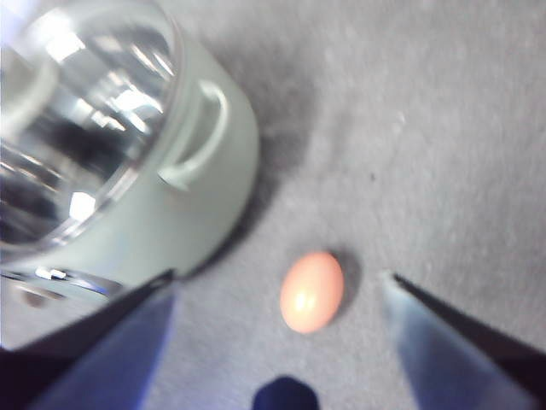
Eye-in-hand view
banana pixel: not in view
sage-green pot in frame: yes
